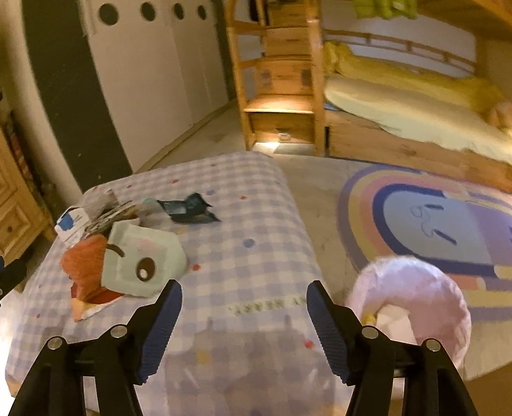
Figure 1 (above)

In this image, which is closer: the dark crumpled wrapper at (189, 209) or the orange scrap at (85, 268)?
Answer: orange scrap
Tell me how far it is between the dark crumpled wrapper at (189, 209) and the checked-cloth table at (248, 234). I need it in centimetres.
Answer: 8.5
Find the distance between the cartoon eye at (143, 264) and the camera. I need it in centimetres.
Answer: 23.1
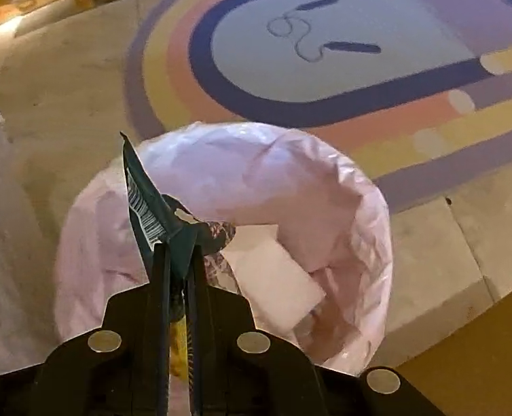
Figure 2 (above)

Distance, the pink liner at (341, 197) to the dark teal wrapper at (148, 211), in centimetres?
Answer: 25.0
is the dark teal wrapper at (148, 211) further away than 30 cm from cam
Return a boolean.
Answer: false
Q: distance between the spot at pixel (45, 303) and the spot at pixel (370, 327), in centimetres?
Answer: 30.7
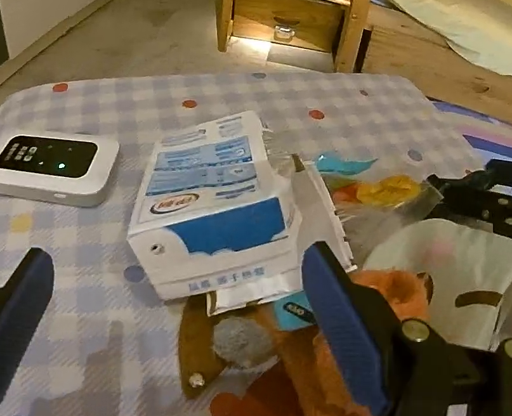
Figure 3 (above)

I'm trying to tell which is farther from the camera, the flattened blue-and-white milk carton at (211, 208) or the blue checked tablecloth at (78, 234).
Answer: blue checked tablecloth
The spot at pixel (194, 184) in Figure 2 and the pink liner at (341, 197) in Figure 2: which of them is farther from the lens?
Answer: spot at pixel (194, 184) in Figure 2
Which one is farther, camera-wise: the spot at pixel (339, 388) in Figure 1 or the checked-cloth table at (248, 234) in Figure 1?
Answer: checked-cloth table at (248, 234) in Figure 1
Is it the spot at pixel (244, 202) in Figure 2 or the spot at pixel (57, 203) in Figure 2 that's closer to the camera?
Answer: spot at pixel (244, 202) in Figure 2
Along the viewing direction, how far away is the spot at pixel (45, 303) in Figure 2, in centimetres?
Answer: 37.8
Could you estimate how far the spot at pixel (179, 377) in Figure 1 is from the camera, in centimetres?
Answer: 16.4
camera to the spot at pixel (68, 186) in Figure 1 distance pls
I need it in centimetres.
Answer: 100.0
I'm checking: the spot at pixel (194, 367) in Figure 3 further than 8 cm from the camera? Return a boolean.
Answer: true
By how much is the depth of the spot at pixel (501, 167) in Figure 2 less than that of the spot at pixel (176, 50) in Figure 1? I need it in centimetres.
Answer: 82.9
